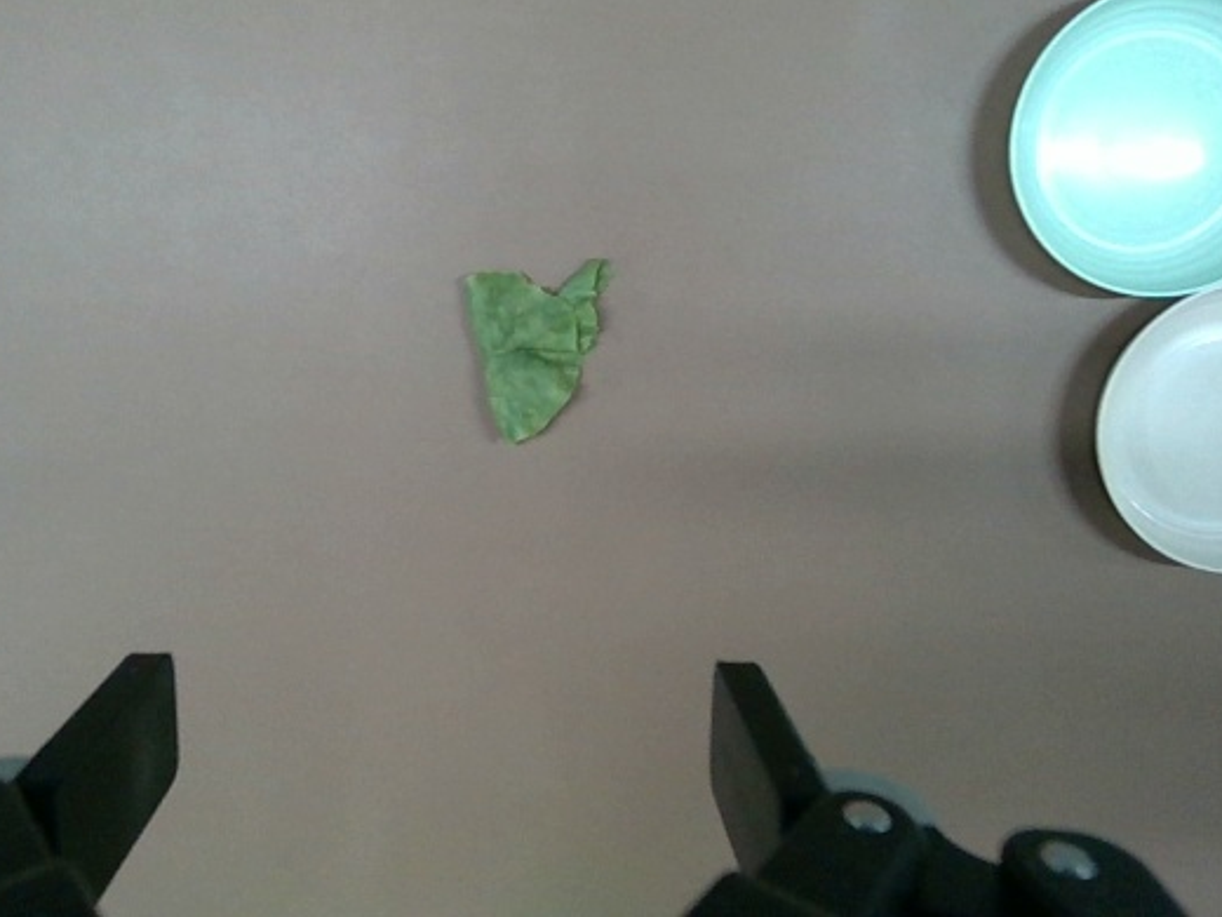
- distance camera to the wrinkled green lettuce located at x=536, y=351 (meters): 0.620
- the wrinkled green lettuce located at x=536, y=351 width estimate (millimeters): 79
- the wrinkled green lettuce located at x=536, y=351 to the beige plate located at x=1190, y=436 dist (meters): 0.450
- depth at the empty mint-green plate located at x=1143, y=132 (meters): 0.594
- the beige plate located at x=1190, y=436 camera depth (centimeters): 61.6
